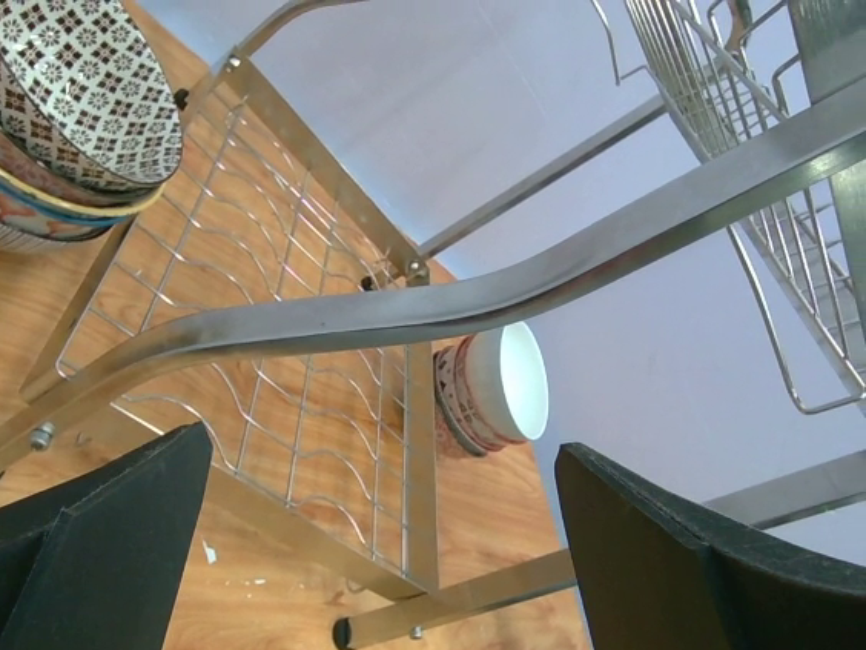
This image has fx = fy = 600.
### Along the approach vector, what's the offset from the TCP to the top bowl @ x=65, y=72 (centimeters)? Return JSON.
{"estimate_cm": 22.9}

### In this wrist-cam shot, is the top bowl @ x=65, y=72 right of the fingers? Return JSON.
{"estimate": false}

